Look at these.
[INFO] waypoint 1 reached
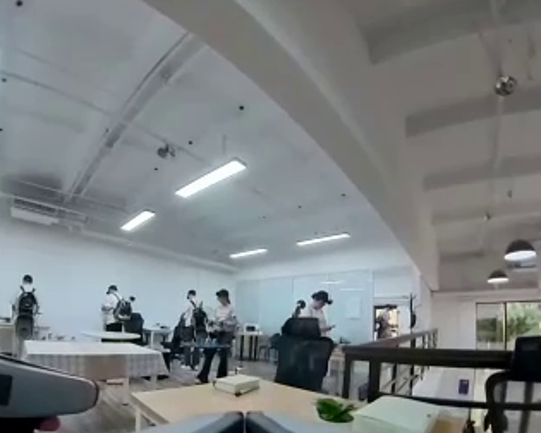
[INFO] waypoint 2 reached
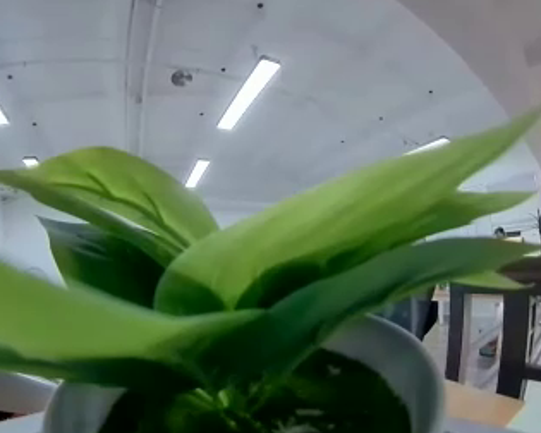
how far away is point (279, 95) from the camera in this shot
Seen from the camera, point (279, 95) lies at a depth of 4.01 meters.
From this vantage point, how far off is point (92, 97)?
In this image, the depth of point (92, 97) is roughly 3.05 meters.
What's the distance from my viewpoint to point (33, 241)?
The z-distance from the camera to point (33, 241) is 3.96 meters.
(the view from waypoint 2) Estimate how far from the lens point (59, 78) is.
Point (59, 78) sits 2.55 meters from the camera.
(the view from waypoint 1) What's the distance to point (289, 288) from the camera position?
Looking through the camera, point (289, 288) is about 6.33 meters away.
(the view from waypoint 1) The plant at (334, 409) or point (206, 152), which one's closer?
Of the two, point (206, 152) and the plant at (334, 409), the one nearest the camera is the plant at (334, 409).
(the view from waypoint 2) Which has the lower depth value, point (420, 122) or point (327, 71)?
The nearer to the camera, of point (420, 122) and point (327, 71), is point (327, 71).
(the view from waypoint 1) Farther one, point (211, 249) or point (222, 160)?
As for point (211, 249) and point (222, 160), the farther away is point (211, 249).
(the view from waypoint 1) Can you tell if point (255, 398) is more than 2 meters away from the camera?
No
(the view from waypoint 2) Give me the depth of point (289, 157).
The distance between the lens and point (289, 157) is 5.98 meters.
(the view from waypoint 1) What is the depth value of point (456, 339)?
In camera coordinates, point (456, 339) has a depth of 5.64 meters.
